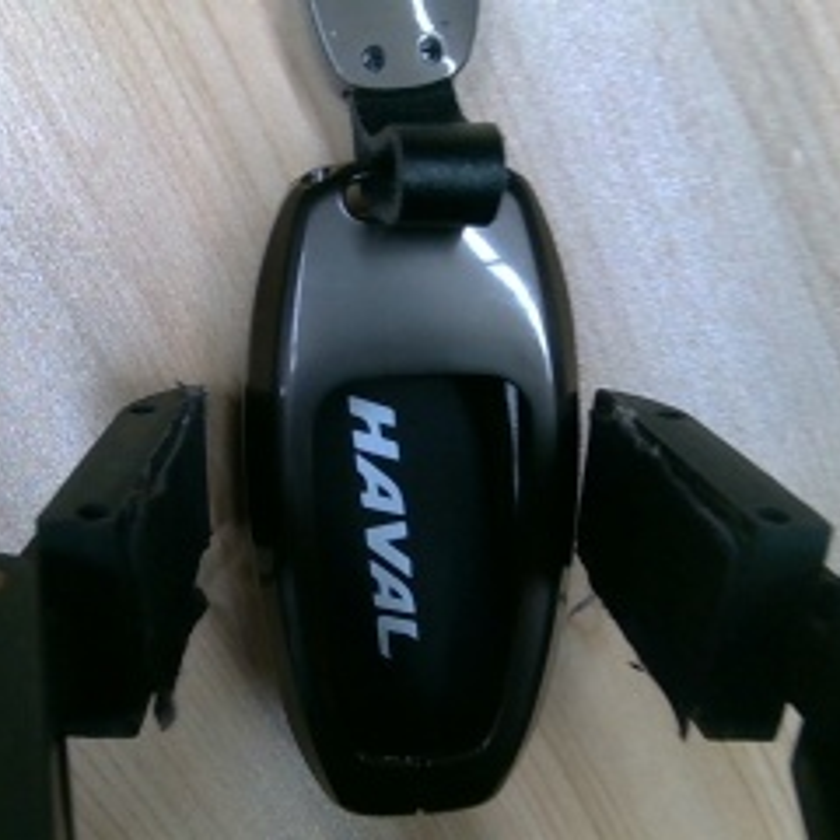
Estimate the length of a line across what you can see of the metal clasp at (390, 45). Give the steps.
Actual span ≈ 2.0 cm
Opposite edges: (323, 45), (470, 45)
Span in pixels = 470 - 323 = 147 px
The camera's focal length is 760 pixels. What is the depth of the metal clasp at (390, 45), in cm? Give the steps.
Depth = focal length * actual span / span in pixels = 760 * 2.0 / 147 = 10.3 cm
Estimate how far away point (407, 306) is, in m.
0.086
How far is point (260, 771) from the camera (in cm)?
13.3
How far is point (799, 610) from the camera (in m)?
0.068
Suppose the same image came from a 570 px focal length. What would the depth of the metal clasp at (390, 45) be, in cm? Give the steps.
Depth = focal length * actual span / span in pixels = 570 * 2.0 / 147 = 7.8 cm
